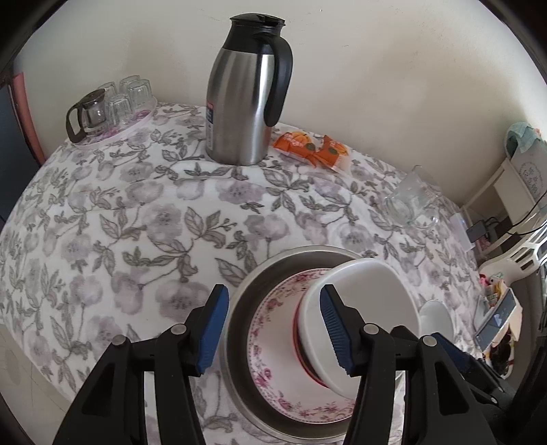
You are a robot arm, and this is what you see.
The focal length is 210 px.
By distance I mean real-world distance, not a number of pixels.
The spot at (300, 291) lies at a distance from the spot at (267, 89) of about 289 mm.
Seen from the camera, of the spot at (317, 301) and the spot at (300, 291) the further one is the spot at (300, 291).
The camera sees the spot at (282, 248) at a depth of 306 mm.
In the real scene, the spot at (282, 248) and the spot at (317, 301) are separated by 159 mm, point to point.
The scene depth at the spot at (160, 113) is 433 mm.
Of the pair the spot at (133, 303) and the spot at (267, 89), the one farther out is the spot at (267, 89).
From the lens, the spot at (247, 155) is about 359 mm away.
